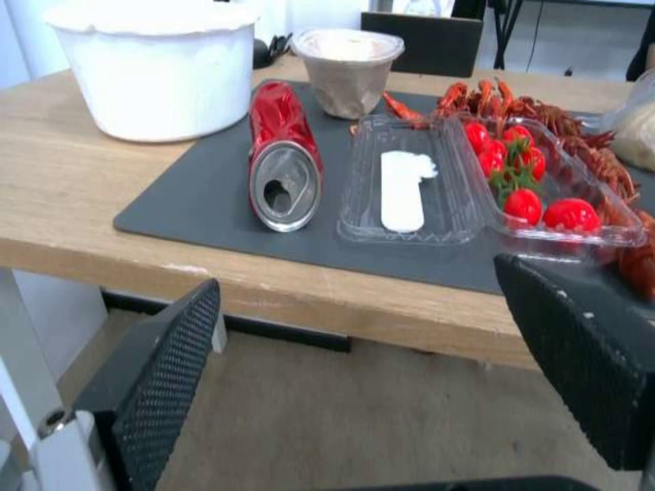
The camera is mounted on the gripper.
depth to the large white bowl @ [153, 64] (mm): 326
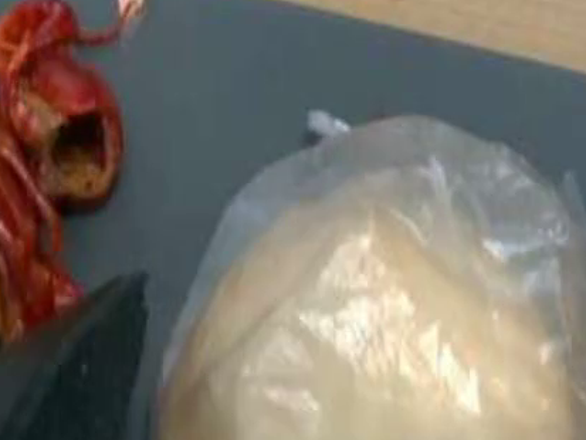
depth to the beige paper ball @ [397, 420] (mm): 97
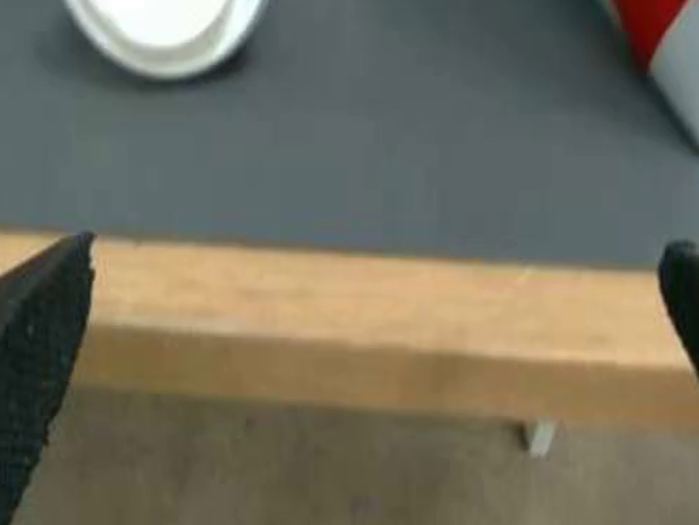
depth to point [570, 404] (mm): 191
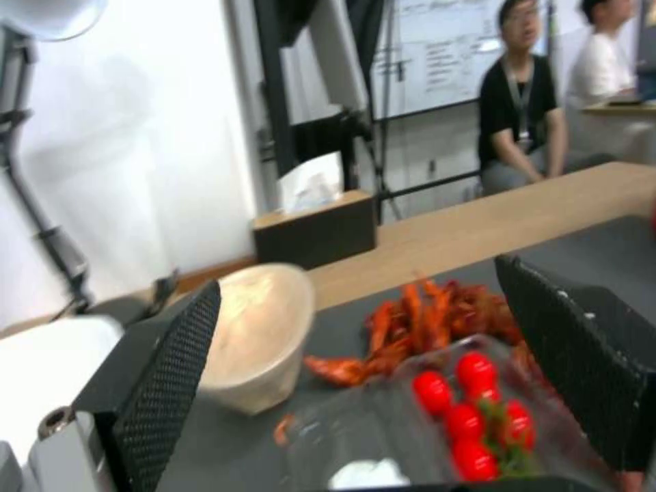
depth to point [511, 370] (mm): 288
